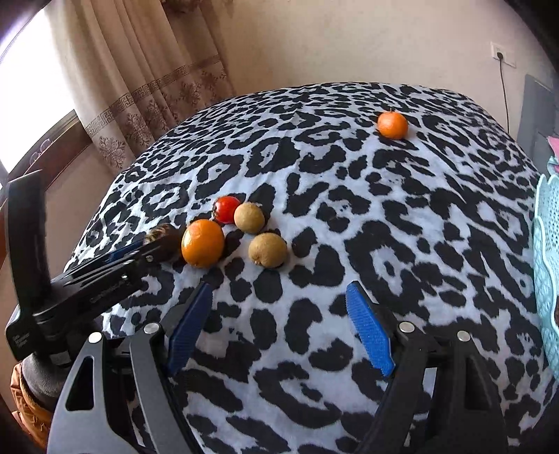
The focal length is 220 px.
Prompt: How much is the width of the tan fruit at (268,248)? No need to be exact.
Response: 0.03 meters

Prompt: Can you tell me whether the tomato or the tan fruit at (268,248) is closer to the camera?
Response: the tan fruit

